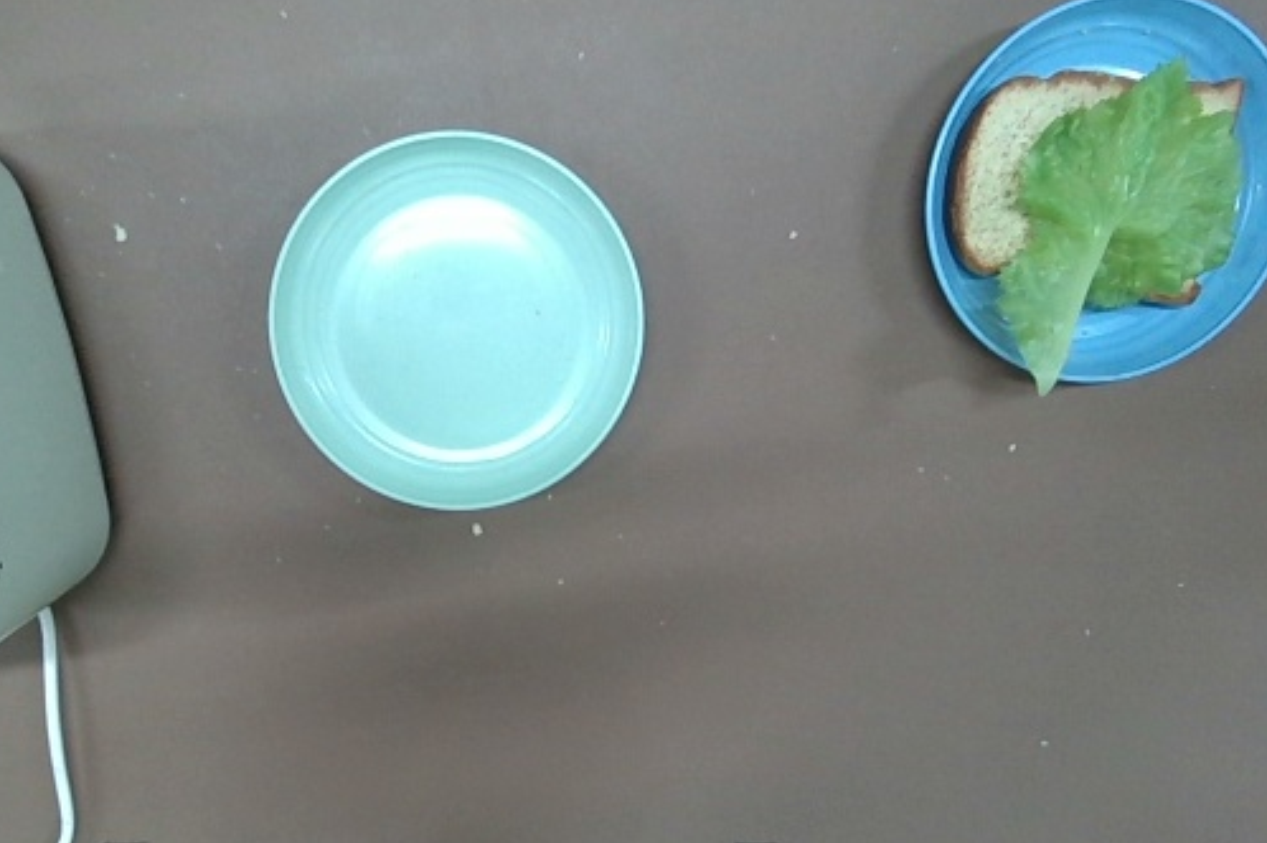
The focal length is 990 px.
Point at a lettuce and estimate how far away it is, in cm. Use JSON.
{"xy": [1128, 184], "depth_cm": 48.5}
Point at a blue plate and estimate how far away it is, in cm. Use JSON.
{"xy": [1128, 31], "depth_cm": 50.9}
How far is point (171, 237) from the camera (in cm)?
53.0
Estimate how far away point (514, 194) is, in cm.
51.7
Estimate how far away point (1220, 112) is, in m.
0.500
